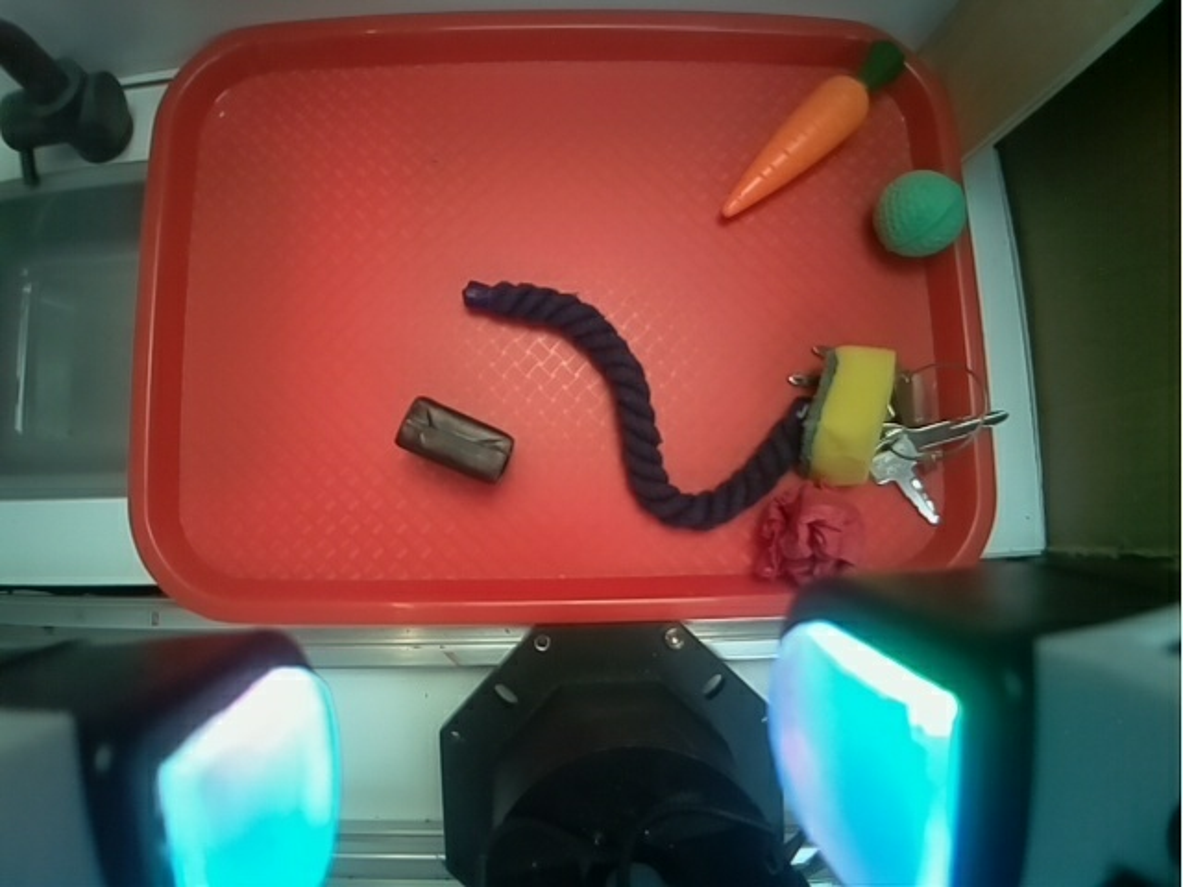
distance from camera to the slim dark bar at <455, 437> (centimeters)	27.4
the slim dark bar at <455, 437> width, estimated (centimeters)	2.3
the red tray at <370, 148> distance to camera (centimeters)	31.0
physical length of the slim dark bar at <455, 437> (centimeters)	5.1
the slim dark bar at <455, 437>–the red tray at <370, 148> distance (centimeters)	16.3
